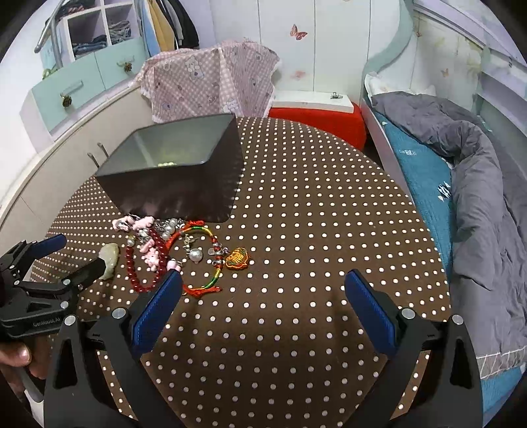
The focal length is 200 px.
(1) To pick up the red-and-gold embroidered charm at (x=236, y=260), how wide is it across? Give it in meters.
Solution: 0.018 meters
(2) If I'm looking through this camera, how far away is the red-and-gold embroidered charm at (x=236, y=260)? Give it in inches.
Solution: 6.0 inches
